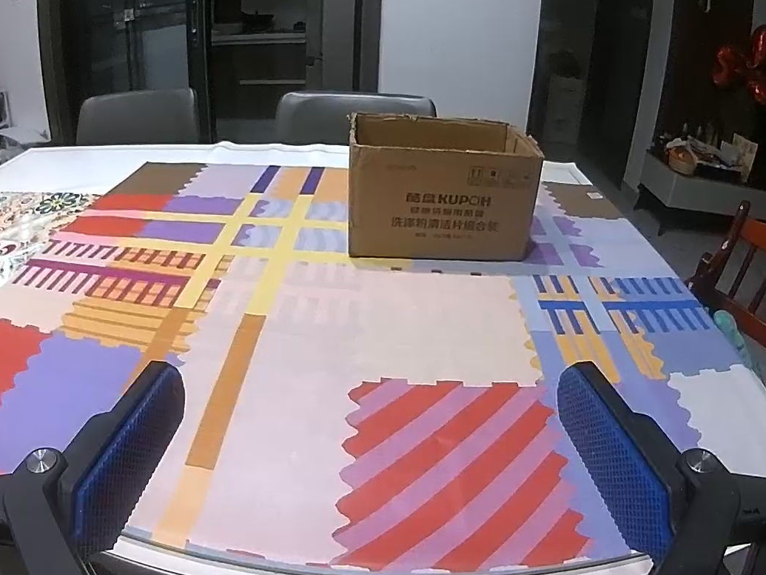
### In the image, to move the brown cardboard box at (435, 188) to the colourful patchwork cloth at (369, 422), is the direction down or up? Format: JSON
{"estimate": "down"}

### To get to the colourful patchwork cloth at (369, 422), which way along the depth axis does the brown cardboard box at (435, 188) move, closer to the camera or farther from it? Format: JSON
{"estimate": "closer"}

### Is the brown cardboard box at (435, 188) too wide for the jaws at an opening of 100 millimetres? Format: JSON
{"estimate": true}

